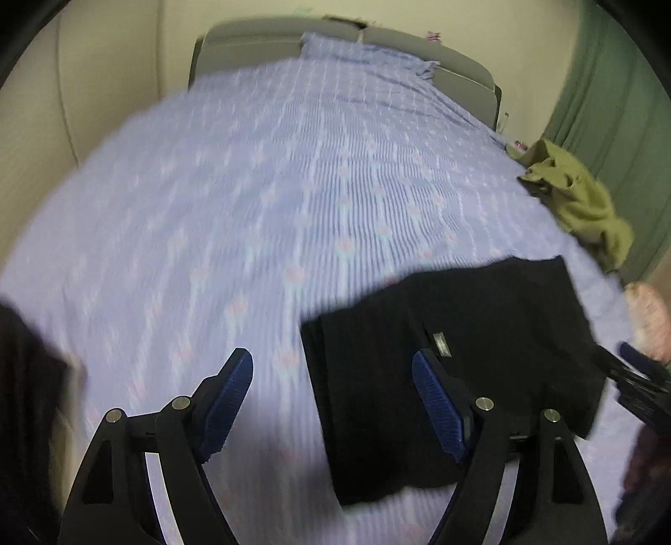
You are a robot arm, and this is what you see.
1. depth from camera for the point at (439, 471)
approx. 15.9 centimeters
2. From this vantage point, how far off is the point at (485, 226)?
approx. 39.5 centimeters
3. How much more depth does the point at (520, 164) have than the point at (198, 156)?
approx. 45.9 centimeters
